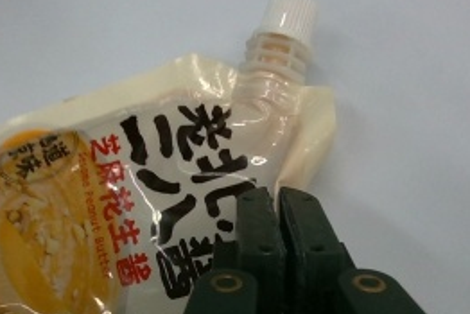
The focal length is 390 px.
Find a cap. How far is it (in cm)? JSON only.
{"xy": [291, 8], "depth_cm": 12.6}
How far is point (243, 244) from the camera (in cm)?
7.8
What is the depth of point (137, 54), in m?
0.149
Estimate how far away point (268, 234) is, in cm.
8.1
